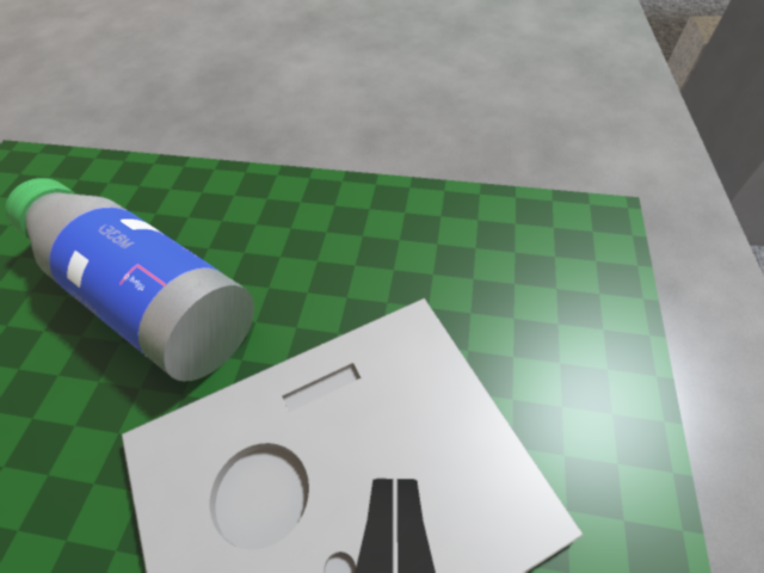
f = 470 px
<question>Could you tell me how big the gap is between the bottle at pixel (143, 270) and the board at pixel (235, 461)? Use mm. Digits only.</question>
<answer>9</answer>
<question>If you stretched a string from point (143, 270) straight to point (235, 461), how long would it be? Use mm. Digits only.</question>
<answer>80</answer>
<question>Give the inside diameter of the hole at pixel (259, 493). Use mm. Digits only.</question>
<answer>35</answer>
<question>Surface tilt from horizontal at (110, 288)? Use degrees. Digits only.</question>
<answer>35</answer>
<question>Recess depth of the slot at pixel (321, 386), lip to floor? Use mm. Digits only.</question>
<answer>3</answer>
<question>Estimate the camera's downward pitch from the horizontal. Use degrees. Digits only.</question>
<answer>55</answer>
